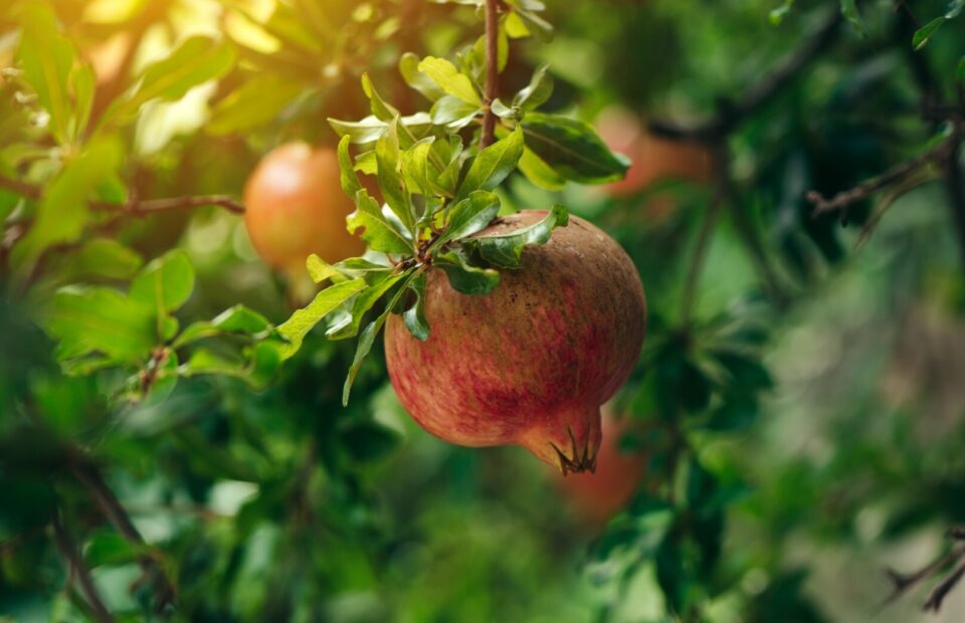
The estimated width of the blurred pomegranate in background at [299, 208] is 7 cm.
From the viewpoint of this photo, the ripe pomegranate fruit at [526, 347] is 59 cm away.
The span of the ripe pomegranate fruit at [526, 347] from edge to edge is 10 cm.
The estimated width of the narrow elongated leaf at [67, 201] is 2 cm.
The maximum extent of the narrow elongated leaf at [67, 201] is roughly 6 cm.
Comparing the blurred pomegranate in background at [299, 208] with the narrow elongated leaf at [67, 201], the object at greater depth is the blurred pomegranate in background.
